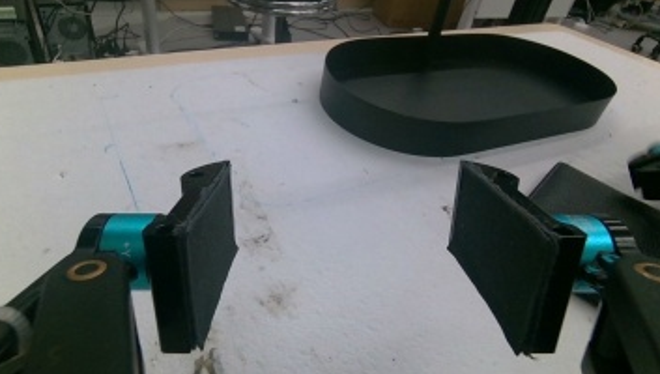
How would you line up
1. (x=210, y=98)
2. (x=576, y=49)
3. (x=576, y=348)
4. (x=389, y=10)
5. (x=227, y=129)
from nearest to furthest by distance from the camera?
(x=576, y=348) → (x=227, y=129) → (x=210, y=98) → (x=576, y=49) → (x=389, y=10)

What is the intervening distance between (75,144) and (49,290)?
232 millimetres

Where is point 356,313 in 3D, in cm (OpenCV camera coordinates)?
(1.2, 5.9, 19.1)

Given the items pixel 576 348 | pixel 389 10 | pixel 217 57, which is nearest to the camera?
pixel 576 348

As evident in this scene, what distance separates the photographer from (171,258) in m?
0.07

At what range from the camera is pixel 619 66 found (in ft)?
1.79

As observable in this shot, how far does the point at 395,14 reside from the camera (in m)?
2.52

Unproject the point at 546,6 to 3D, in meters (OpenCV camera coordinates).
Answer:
(0.966, -0.805, 1.852)

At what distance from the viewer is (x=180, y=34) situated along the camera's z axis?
203.6cm

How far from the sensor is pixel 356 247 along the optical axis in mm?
223

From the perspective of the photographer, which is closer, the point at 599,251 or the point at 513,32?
the point at 599,251

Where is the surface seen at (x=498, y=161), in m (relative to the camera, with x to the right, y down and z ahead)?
(0.127, -0.019, 0.313)

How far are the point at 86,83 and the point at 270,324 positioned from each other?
26.3 cm

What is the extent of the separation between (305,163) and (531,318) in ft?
0.69

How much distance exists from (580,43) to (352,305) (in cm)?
60.3

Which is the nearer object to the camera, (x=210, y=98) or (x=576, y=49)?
(x=210, y=98)

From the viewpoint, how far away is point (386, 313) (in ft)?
0.63

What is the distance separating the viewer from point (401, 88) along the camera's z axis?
1.276 ft

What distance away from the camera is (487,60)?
47.0 cm

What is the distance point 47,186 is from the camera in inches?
8.77

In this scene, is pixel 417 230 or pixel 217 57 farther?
pixel 217 57

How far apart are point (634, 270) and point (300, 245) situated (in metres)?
0.16

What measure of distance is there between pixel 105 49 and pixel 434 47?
5.659ft
